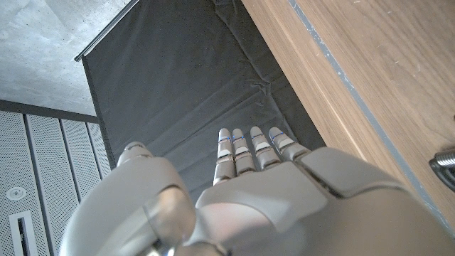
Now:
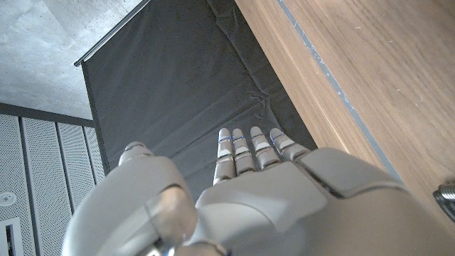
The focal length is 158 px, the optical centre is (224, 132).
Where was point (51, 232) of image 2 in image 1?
[61, 224]
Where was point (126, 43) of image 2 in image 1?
[125, 36]
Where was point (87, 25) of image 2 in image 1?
[85, 19]
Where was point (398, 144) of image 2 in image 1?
[397, 118]
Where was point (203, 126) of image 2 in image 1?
[205, 116]
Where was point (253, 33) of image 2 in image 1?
[252, 20]
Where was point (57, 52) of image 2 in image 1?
[57, 47]
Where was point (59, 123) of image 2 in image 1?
[63, 119]
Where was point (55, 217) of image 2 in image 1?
[64, 210]
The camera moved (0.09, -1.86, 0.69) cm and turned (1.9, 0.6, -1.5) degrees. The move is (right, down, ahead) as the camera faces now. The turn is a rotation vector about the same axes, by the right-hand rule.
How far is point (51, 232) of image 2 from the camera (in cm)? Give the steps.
In image 1: (61, 224)
Lens distortion: small, but non-square pixels can throw off triangulation
Estimated depth ≈ 96.4 cm
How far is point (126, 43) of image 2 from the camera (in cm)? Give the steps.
In image 1: (125, 36)
Lens distortion: small, but non-square pixels can throw off triangulation
Estimated depth ≈ 82.3 cm
